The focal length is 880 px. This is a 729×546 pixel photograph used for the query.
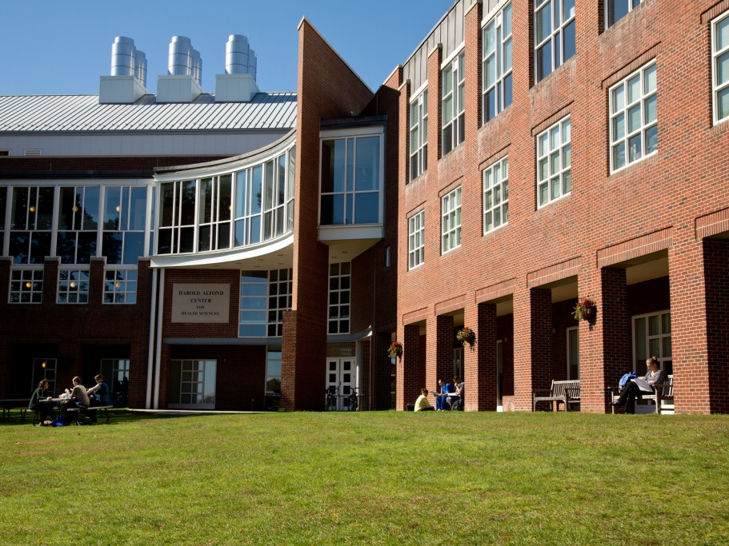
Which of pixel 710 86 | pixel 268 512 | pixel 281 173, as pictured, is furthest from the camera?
pixel 281 173

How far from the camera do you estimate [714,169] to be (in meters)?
14.5

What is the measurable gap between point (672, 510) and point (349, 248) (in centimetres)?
2780

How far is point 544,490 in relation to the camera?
329 inches

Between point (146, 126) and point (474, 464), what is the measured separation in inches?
1721

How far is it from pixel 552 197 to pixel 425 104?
10446mm

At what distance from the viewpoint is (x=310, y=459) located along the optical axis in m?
11.4

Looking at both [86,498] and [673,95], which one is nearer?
[86,498]

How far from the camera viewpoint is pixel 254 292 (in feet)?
134

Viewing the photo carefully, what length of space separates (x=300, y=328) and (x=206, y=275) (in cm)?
1163

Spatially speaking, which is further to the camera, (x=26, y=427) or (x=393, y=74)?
(x=393, y=74)

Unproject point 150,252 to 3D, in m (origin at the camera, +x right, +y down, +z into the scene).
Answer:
(-10.01, -0.98, 41.10)

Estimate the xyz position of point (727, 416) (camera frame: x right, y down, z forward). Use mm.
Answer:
(5252, 2083, 12807)

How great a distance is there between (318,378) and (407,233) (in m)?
6.21

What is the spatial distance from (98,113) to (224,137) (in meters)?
10.9

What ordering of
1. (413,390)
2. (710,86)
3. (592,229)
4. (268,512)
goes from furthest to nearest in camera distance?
(413,390)
(592,229)
(710,86)
(268,512)

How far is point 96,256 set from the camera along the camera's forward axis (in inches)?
1630

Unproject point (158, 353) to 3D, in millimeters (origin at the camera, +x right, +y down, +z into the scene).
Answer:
(-9485, 3727, 40456)

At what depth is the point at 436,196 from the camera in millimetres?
27506

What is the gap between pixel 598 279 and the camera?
18105 mm

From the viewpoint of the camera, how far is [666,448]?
990cm

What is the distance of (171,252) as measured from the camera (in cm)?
4075

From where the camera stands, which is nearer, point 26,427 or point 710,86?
point 710,86
